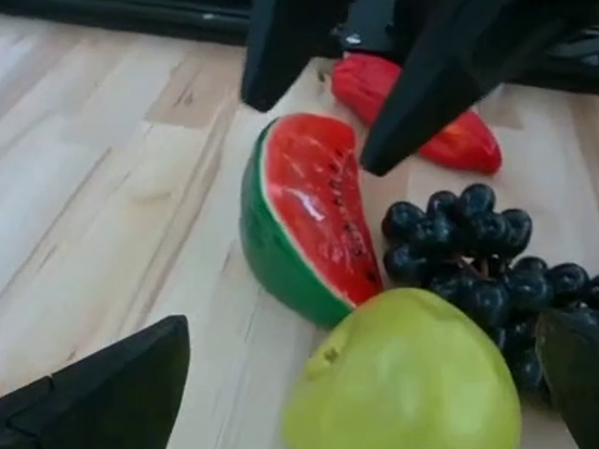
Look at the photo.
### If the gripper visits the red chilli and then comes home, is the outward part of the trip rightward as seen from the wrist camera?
yes

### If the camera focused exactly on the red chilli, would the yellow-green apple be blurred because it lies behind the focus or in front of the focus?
in front of the focus

